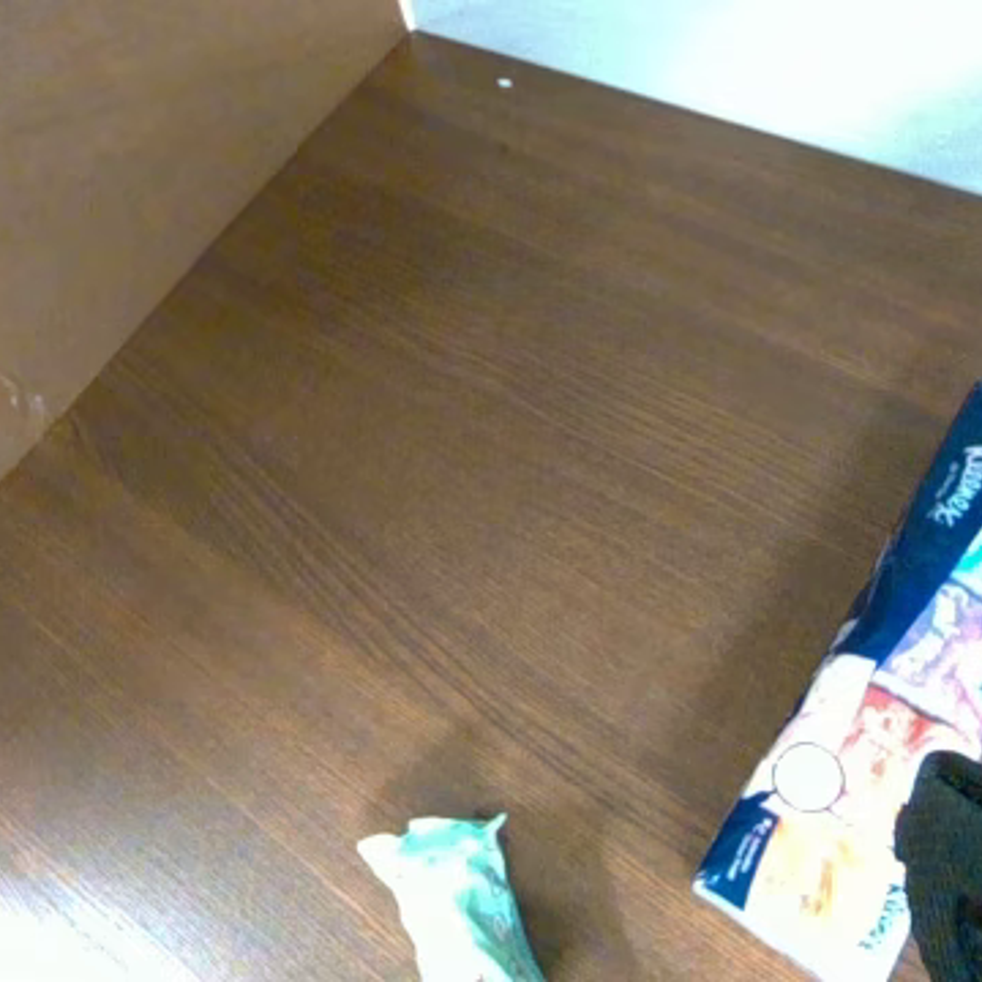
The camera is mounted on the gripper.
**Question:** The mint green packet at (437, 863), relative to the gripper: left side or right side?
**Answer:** Hmm, left.

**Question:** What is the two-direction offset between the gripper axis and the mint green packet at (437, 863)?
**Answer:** It's 1.5 centimetres to the left and 23.5 centimetres down in the gripper's frame.

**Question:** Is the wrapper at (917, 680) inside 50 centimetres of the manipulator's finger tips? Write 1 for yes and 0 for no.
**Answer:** 1

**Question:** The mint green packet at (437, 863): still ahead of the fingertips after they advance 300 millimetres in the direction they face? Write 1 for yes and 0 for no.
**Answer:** 0

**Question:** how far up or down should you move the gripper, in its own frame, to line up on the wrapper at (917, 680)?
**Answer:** The up/down offset of the wrapper at (917, 680) from the tool axis, in the tool frame, is 15.3 centimetres down.

